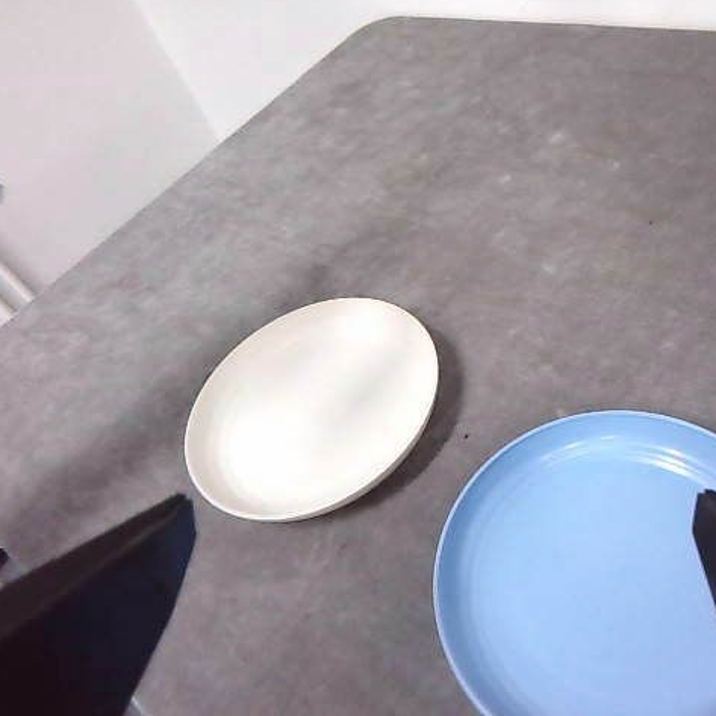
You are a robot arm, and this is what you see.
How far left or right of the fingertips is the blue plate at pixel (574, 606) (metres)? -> Right by 0.071 m.
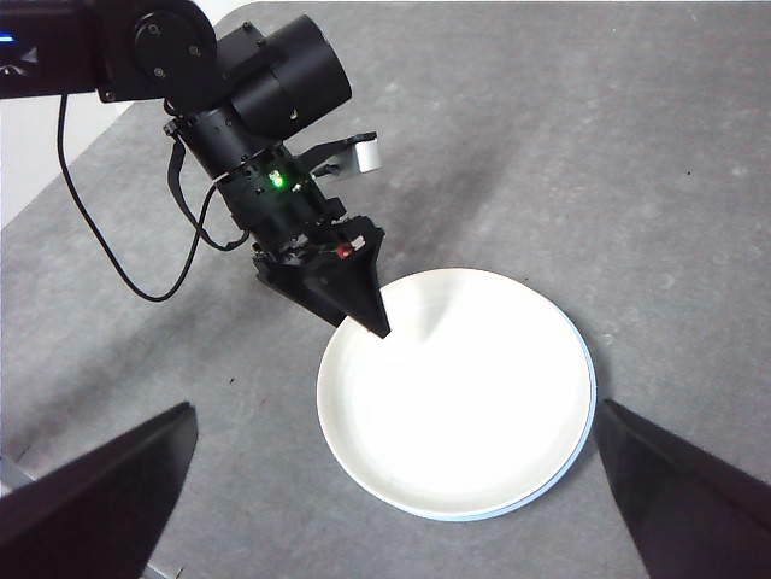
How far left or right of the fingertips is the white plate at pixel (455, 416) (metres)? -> Right by 0.046 m.
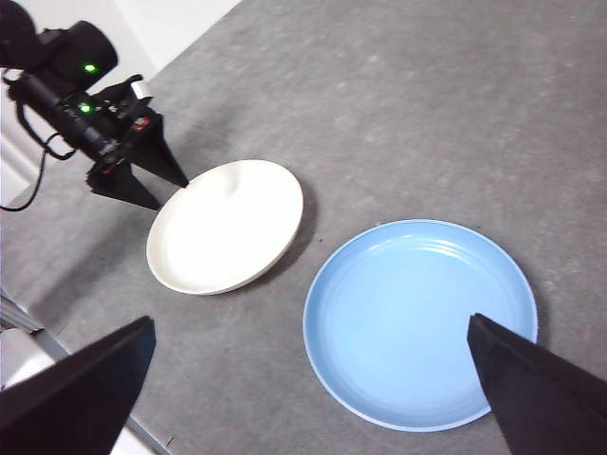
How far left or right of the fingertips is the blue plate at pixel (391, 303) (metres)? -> Right by 0.076 m.
